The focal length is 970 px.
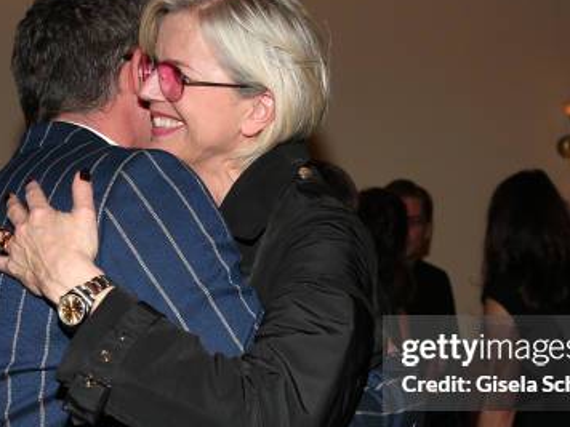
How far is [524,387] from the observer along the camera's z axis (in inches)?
137

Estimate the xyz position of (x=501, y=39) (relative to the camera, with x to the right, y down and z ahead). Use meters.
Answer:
(1.53, -1.23, 6.91)

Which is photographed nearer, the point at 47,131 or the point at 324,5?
the point at 47,131

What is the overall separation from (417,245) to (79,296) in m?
3.88

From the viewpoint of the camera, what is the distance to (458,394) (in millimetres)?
4035

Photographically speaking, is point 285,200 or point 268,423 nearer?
point 268,423

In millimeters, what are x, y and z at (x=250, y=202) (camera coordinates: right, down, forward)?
(-52, -17, 1471)

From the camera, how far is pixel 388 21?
6.60 metres

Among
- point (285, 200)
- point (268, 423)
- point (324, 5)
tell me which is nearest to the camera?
point (268, 423)

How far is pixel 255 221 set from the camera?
144cm

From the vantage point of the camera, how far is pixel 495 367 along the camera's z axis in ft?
11.4

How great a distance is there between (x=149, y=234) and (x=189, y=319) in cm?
12

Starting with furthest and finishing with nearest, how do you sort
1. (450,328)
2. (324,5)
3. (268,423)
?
(324,5) → (450,328) → (268,423)

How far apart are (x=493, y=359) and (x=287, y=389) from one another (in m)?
2.49

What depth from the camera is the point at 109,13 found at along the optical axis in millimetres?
1636

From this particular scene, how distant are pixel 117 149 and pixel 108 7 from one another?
386 mm

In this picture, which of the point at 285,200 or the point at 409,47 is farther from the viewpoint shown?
the point at 409,47

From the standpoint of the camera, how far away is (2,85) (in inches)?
227

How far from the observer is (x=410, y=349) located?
422 centimetres

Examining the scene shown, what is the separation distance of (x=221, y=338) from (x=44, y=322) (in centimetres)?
23

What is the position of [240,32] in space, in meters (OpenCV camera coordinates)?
(-0.07, -0.28, 1.50)

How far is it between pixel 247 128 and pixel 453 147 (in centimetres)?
529

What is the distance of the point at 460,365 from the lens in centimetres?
408
